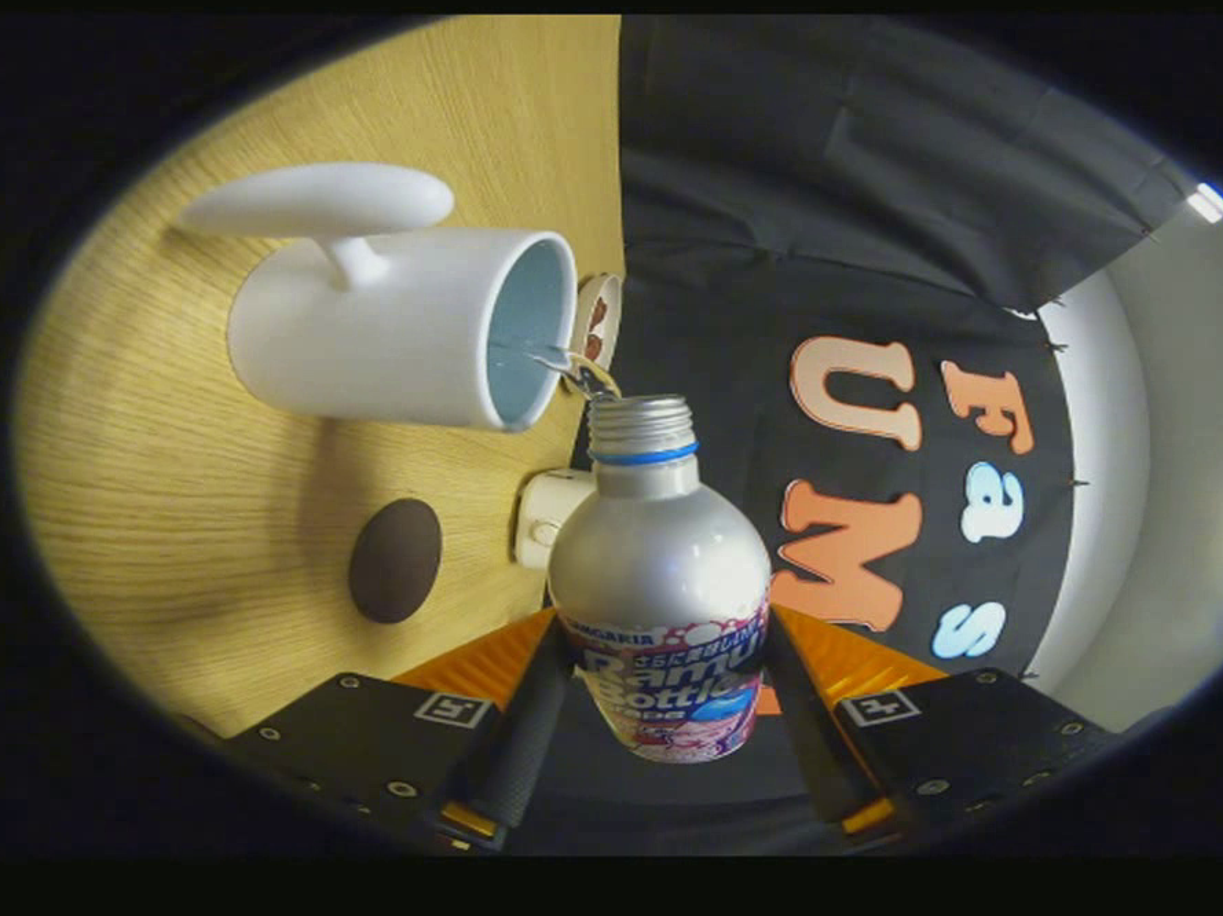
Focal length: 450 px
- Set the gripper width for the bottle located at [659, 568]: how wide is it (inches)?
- 2.3 inches
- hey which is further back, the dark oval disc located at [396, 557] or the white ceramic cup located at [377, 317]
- The dark oval disc
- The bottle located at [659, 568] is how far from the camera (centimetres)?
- 10.3 centimetres
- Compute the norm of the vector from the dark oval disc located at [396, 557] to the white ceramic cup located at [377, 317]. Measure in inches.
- 7.8 inches
